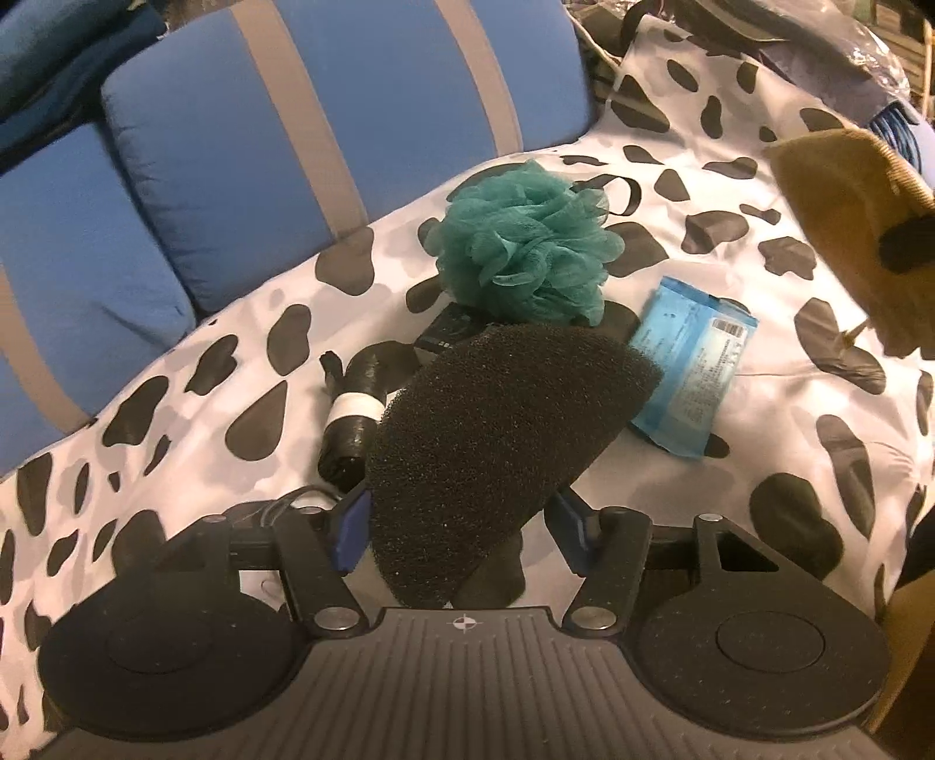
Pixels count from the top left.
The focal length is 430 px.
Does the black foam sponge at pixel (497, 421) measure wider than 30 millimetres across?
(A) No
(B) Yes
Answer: B
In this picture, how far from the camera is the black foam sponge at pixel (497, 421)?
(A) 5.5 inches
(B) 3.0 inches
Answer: A
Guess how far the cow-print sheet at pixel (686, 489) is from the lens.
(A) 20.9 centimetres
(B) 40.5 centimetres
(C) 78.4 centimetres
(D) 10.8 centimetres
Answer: A
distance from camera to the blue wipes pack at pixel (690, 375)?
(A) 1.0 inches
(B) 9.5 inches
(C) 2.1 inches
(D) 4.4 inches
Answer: B
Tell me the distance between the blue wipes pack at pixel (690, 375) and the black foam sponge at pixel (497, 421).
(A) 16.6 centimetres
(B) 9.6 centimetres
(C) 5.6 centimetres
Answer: A
